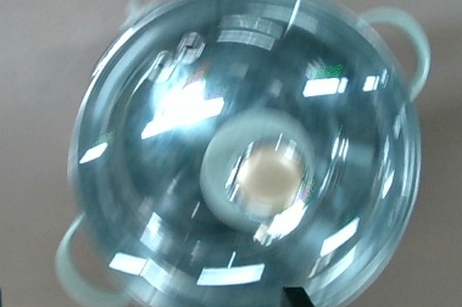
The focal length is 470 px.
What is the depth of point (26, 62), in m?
0.44
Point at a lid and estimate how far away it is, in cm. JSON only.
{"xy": [245, 161], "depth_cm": 38.7}
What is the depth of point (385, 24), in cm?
46.2
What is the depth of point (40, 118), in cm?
44.8
